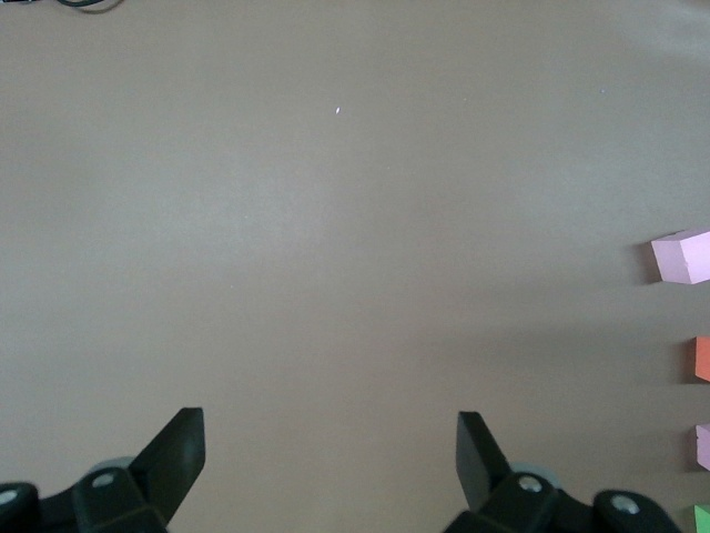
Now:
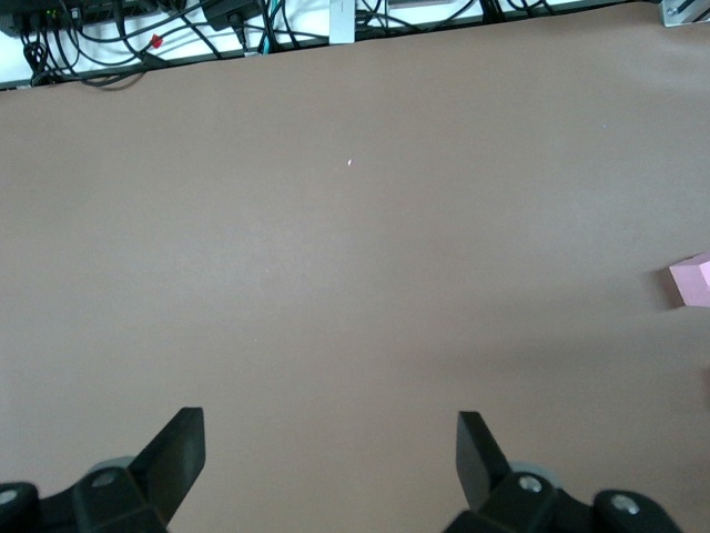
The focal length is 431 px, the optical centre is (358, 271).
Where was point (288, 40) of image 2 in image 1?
out of view
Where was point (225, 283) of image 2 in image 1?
[204, 226]
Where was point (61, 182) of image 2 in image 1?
[36, 109]
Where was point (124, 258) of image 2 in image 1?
[101, 193]
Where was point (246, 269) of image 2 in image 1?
[226, 213]
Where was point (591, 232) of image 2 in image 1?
[578, 201]
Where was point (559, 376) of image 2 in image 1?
[531, 342]
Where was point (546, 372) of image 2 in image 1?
[518, 337]
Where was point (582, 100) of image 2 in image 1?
[584, 62]
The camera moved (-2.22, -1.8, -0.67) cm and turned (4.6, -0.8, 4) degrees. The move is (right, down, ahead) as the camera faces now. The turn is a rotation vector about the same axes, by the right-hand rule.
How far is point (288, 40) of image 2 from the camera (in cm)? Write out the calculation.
Same point in image 1: out of view, so can't triangulate
Estimated depth: about 67.2 cm
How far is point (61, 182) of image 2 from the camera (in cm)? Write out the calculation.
Same point in image 1: (36, 109)
Lens distortion: small
With the camera's turn undone = (36, 109) rotated by (-4.6, 0.8, -4) degrees = (44, 170)
Disparity in x = 44 - 61 = -17 px
Pixels from centre = 44 - 358 = -314 px
Depth = (focal length * move right - pixels from centre * move ahead) / disparity = (431 * (-2.22) - (-314) * (-0.67)) / (-17) = (-956.82 - 210.38) / (-17) = -1167.2 / (-17) = 68.7 cm
